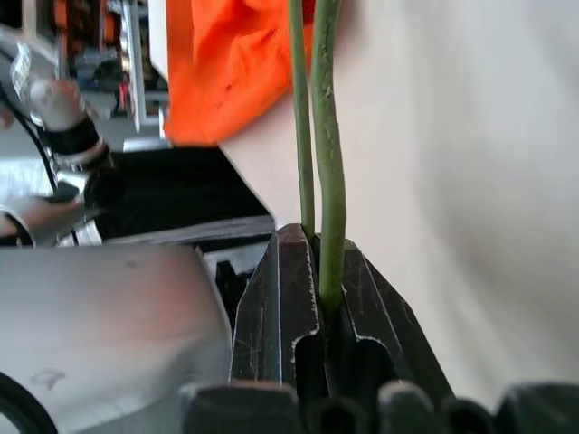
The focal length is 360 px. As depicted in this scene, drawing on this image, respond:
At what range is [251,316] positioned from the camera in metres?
0.063

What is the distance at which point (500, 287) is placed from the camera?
12.1cm

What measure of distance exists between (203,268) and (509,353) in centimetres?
31.4

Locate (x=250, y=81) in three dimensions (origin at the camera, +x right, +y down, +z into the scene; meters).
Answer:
(-0.023, -0.090, 0.240)

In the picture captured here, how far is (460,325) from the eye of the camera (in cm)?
13.8

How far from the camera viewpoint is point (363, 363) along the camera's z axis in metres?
0.060

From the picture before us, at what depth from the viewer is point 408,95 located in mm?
146

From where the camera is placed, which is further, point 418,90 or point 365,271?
point 418,90

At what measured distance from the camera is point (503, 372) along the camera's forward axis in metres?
0.124

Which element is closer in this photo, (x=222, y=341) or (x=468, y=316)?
(x=468, y=316)

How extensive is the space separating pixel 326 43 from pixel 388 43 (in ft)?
0.340

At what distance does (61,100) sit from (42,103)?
1.8 centimetres

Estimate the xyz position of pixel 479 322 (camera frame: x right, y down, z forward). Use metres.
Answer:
(0.072, 0.040, 0.131)

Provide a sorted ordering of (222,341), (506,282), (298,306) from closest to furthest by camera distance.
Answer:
1. (298,306)
2. (506,282)
3. (222,341)

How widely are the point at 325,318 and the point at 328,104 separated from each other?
1.52 inches

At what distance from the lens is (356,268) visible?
0.231 feet

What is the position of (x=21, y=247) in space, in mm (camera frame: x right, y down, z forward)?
(-279, 35, 374)

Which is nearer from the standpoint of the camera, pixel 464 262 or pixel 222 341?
pixel 464 262

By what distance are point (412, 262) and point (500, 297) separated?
0.040 metres

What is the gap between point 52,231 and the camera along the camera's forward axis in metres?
0.419

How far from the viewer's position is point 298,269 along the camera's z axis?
0.069 meters

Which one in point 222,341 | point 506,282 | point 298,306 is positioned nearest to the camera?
point 298,306

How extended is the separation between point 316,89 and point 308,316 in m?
0.040
